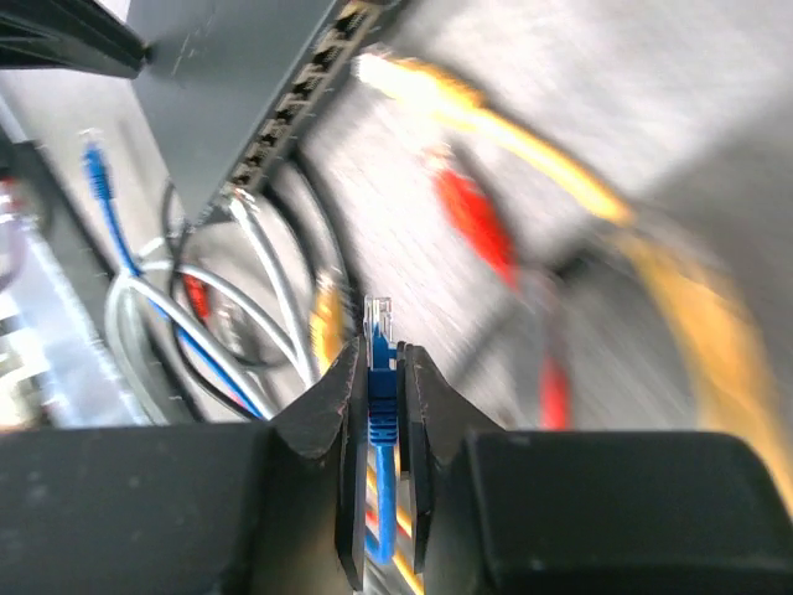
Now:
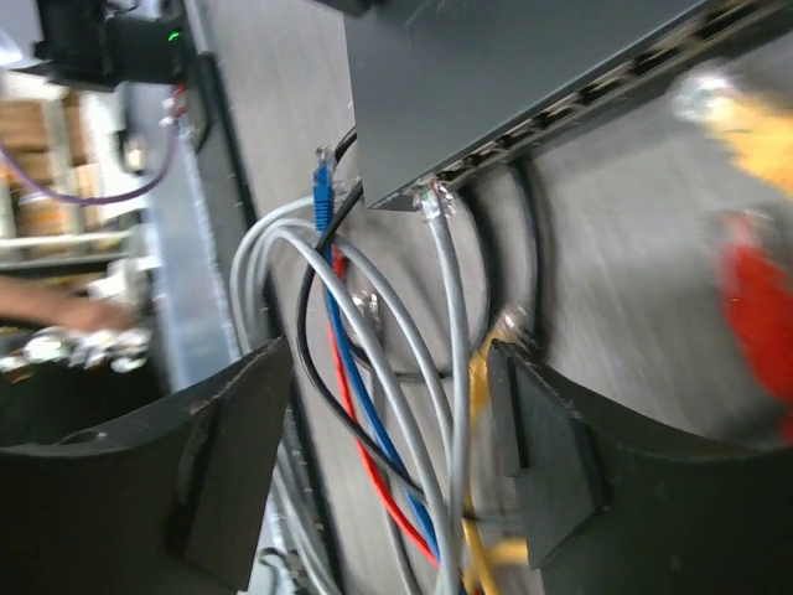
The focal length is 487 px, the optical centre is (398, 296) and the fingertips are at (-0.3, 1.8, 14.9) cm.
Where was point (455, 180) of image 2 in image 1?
[252, 183]
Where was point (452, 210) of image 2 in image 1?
[256, 208]
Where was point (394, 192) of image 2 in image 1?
[207, 206]
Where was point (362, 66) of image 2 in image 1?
[155, 117]
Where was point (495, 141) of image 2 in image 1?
[258, 142]
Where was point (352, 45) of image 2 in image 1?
[141, 101]
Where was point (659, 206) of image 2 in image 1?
[387, 157]
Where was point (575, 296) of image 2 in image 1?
[364, 241]
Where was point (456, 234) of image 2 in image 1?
[266, 226]
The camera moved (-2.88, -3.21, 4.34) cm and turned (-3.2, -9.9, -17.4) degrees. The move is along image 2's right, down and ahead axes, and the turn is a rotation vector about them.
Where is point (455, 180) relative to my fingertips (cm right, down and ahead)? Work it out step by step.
Same point in image 1: (252, 183)
Lens distortion: small
Without the rotation = (252, 183) rotated by (3.2, 9.9, 17.4) degrees = (381, 132)
Shift in x = 381 − 455 = -74 px
Pixels from centre = 381 − 398 = -17 px
Depth = (focal length × move right − pixels from centre × move ahead) / shift = (487 × (-2.88) − (-17) × 4.34) / (-74) = (-1402.56 − (-73.78)) / (-74) = -1328.78 / (-74) = 18.0 cm
Right of the camera = (x − centre x) × depth / focal length = (455 − 398) × 18.0 / 487 = 2.1 cm
Down from the camera = (y − centre y) × depth / focal length = (180 − 296) × 18.0 / 487 = -4.3 cm
From the fingertips = (right, down, depth) − fingertips = (2.1, -4.3, 18.0) − (-0.3, 1.8, 14.9) = (2.4, -6.1, 3.1) cm
Between the fingers? no
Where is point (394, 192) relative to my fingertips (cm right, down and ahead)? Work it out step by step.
Same point in image 1: (207, 206)
Lens distortion: small
Without the rotation = (207, 206) rotated by (3.2, 9.9, 17.4) degrees = (333, 143)
Shift in x = 333 − 394 = -61 px
Pixels from centre = 333 − 398 = -65 px
Depth = (focal length × move right − pixels from centre × move ahead) / shift = (487 × (-2.88) − (-65) × 4.34) / (-61) = (-1402.56 − (-282.1)) / (-61) = -1120.46 / (-61) = 18.4 cm
Right of the camera = (x − centre x) × depth / focal length = (394 − 398) × 18.4 / 487 = -0.2 cm
Down from the camera = (y − centre y) × depth / focal length = (192 − 296) × 18.4 / 487 = -3.9 cm
From the fingertips = (right, down, depth) − fingertips = (-0.2, -3.9, 18.4) − (-0.3, 1.8, 14.9) = (0.1, -5.7, 3.5) cm
Between the fingers? no
